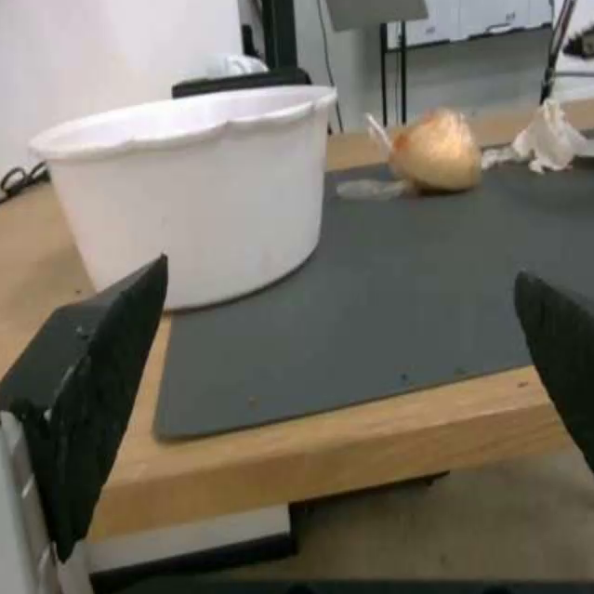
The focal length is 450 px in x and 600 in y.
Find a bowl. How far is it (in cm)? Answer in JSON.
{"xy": [193, 191], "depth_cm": 27.3}
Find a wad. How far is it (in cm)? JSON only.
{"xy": [551, 138], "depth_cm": 48.7}
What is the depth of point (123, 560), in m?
1.096
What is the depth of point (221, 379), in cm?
24.7
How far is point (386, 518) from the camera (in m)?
1.178
